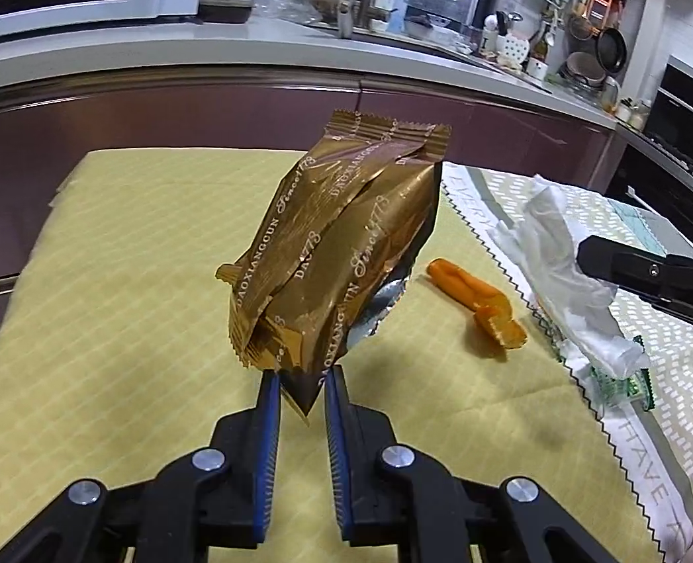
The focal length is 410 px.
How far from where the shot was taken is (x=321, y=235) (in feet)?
0.393

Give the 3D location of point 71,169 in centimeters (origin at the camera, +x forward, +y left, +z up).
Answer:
(49.4, 40.6, 17.0)

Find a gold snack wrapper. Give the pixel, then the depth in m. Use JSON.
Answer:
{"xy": [338, 255], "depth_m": 0.118}

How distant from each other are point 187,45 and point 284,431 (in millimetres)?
540

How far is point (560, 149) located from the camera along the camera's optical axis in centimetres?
127.4

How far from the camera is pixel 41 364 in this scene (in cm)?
16.2

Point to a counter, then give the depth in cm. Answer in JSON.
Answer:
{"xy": [229, 42], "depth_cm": 50.8}

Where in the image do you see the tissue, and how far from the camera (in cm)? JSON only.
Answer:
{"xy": [558, 261], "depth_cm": 17.6}

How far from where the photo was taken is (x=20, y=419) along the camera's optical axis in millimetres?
136

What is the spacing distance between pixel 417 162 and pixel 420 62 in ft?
2.364

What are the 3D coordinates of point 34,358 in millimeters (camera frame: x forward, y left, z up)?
(163, 159, -41)

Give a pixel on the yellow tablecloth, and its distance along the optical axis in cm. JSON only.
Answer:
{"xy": [135, 271], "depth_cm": 22.9}

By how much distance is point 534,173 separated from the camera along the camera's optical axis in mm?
1242

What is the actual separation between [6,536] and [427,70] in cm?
88.4

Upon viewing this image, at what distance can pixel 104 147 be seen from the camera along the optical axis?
1.659 feet

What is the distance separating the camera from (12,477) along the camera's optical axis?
115 millimetres

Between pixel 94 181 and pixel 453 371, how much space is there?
31.6 centimetres

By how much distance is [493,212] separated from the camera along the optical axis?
427mm

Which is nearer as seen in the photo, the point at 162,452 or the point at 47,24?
the point at 162,452

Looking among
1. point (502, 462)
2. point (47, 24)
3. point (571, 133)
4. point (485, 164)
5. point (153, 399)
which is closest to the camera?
point (153, 399)
